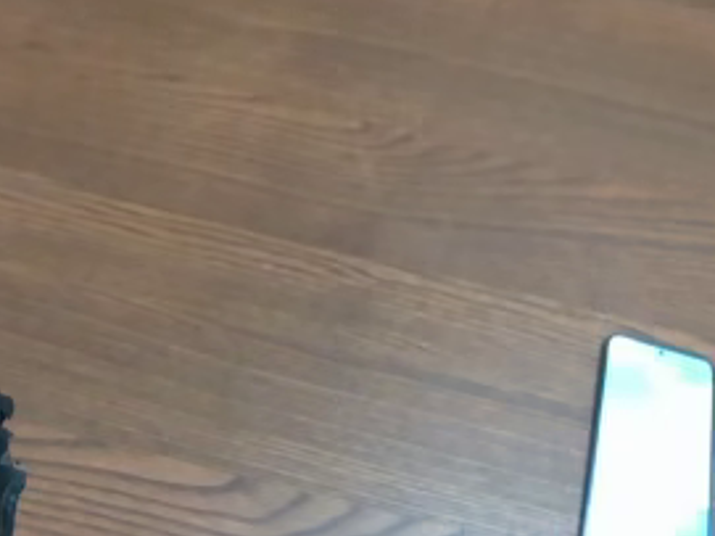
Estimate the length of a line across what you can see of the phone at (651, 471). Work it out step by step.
Real size ≈ 7.5 cm
Endpoints: (592, 464), (710, 479)
Size in pixels = √((710 − 592)² + (479 − 464)²) = 119 px
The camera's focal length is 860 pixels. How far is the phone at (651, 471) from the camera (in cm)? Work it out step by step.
Distance = focal length × real size ÷ size in pixels = 860 × 7.5 ÷ 119 = 54.2 cm
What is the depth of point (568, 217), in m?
0.646
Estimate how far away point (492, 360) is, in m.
0.562
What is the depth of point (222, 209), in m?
0.603
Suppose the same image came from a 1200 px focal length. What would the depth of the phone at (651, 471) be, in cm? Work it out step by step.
Distance = focal length × real size ÷ size in pixels = 1200 × 7.5 ÷ 119 = 75.6 cm
